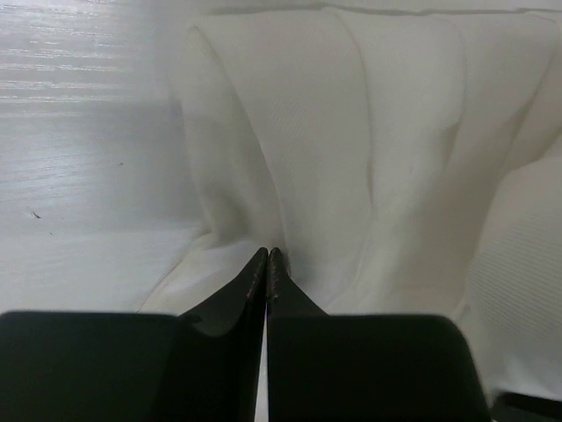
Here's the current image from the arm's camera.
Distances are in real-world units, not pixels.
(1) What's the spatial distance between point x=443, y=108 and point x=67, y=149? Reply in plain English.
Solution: The straight-line distance between point x=443, y=108 and point x=67, y=149 is 14.0 centimetres.
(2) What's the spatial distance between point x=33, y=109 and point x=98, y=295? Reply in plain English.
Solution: The straight-line distance between point x=33, y=109 and point x=98, y=295 is 8.5 centimetres.
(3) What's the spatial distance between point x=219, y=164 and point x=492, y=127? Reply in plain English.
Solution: The straight-line distance between point x=219, y=164 and point x=492, y=127 is 11.3 centimetres.
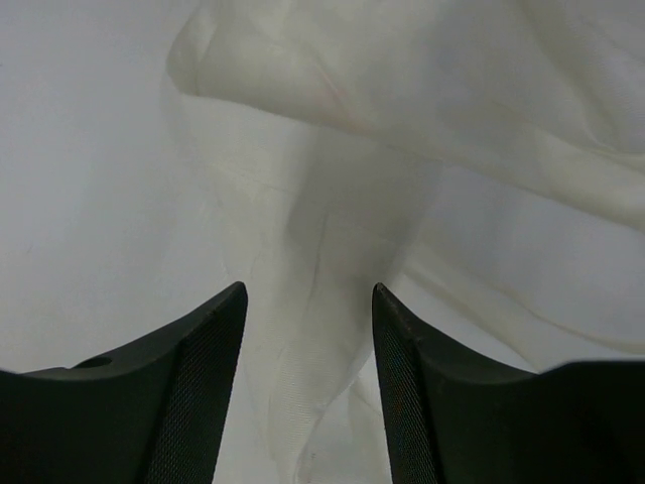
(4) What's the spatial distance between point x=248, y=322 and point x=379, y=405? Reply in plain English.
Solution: The straight-line distance between point x=248, y=322 and point x=379, y=405 is 9.6 centimetres.
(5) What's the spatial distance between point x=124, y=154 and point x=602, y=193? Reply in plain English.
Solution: The straight-line distance between point x=124, y=154 and point x=602, y=193 is 27.0 centimetres.
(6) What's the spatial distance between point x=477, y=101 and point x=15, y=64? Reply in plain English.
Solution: The straight-line distance between point x=477, y=101 and point x=15, y=64 is 27.6 centimetres.
